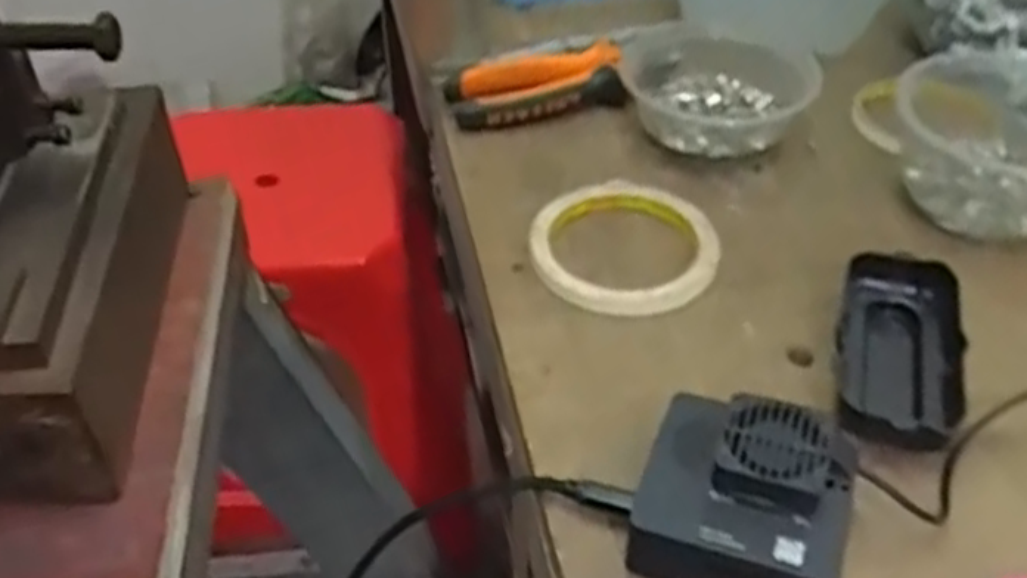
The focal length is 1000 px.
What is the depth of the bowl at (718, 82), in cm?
61.3
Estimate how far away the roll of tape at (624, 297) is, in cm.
53.0
